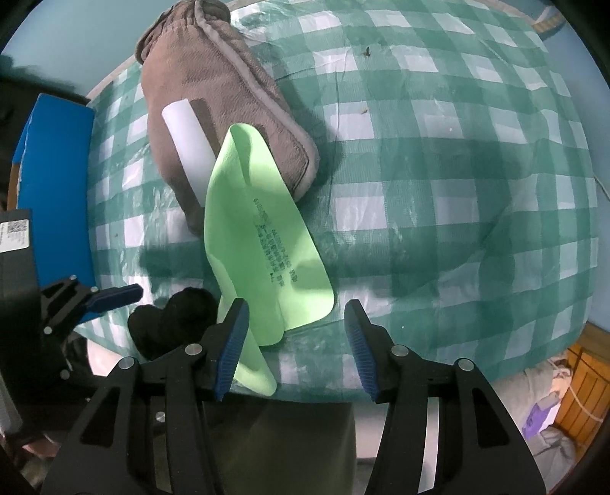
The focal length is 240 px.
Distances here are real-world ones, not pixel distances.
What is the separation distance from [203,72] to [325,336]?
19.7 cm

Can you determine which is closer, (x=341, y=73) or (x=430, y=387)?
(x=430, y=387)

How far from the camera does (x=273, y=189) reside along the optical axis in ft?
0.437

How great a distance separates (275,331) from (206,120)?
0.479 feet

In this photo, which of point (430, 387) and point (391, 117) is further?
point (391, 117)

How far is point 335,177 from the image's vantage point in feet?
0.479

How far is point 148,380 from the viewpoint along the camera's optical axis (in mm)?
60

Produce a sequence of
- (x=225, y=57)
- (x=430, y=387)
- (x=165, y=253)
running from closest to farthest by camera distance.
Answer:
1. (x=430, y=387)
2. (x=225, y=57)
3. (x=165, y=253)

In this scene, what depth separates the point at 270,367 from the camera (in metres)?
0.166

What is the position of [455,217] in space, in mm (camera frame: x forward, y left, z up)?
(128, -105, 19)

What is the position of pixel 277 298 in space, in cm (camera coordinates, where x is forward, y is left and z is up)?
(15.9, 1.2, -3.6)

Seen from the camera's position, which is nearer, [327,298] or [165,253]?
[327,298]

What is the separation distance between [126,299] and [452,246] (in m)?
0.246

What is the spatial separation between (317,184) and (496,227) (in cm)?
13.3

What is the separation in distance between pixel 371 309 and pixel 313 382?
73mm

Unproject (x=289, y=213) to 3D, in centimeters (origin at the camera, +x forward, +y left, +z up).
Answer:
(14.6, 0.4, 2.1)

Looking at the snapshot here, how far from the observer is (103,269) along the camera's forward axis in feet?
0.696

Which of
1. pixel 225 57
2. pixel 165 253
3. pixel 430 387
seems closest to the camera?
pixel 430 387

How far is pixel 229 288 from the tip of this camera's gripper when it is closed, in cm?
4.2

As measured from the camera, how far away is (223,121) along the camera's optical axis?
12.1 centimetres

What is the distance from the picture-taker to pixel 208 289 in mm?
174

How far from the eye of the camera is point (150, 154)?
18.2 centimetres

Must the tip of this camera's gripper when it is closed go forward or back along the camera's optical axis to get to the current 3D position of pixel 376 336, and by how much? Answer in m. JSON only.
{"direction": "back", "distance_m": 0.045}

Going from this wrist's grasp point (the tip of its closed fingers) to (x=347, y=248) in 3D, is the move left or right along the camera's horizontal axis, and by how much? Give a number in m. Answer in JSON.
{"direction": "right", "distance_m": 0.032}

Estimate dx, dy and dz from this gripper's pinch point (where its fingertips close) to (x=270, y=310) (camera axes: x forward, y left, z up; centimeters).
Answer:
(2.8, 1.8, -0.7)

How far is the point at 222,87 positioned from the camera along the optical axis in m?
0.119

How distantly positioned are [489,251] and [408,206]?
0.070 meters
